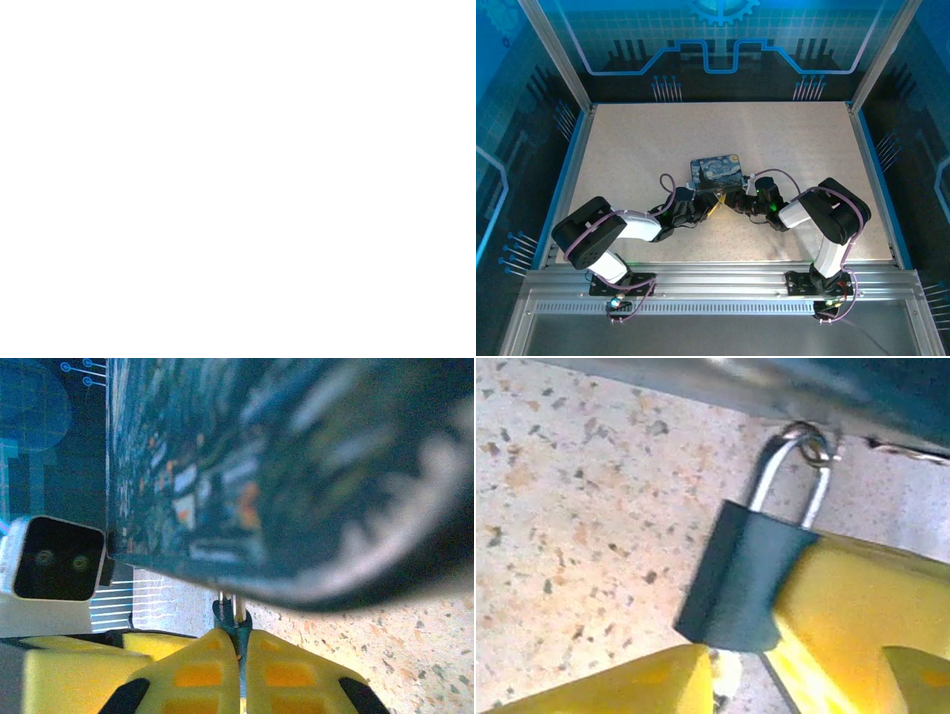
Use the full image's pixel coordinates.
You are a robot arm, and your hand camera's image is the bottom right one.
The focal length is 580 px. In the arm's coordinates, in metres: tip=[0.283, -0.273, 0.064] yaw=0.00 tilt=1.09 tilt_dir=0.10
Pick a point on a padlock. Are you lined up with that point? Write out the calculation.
Padlock: at (741, 580)
Where the gripper would land if it went straight down: (561, 587)
Offset right in the image ≈ 0.011 m
Offset up in the image ≈ 0.007 m
Image right, in the arm's axes = (cos(yaw), sin(yaw)) = (cos(0.00), sin(0.00)) = (1.000, 0.000)
Image up, in the arm's axes = (-sin(yaw), cos(yaw)) = (0.000, 1.000)
Move = offset right × image right + offset up × image up = 0.011 × (1.000, 0.000) + 0.007 × (0.000, 1.000) = (0.011, 0.007) m
Goal = tip + move = (0.283, -0.273) + (0.011, 0.007) = (0.294, -0.266) m
Distance to move = √(0.011² + 0.007²) = 0.013 m
Lined up (within 0.02 m)? 0.013 < 0.02, so yes
